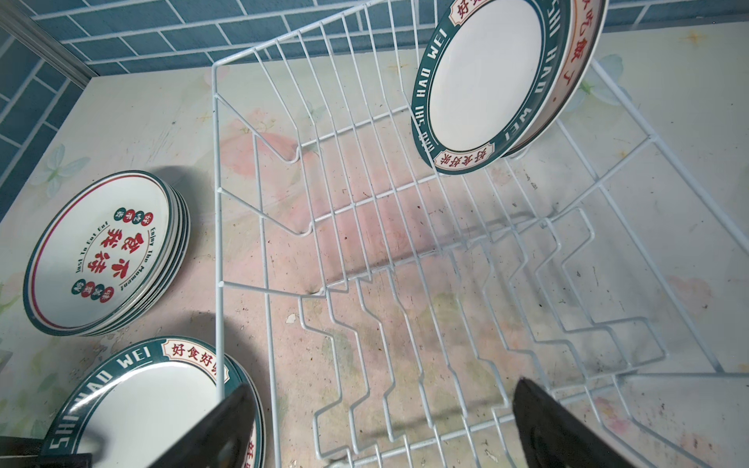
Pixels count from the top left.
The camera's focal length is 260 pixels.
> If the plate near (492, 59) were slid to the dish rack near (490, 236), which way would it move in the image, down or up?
down
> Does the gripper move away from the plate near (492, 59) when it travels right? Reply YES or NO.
NO
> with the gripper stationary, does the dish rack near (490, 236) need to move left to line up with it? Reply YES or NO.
YES
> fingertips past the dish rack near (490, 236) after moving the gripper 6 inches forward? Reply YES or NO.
NO
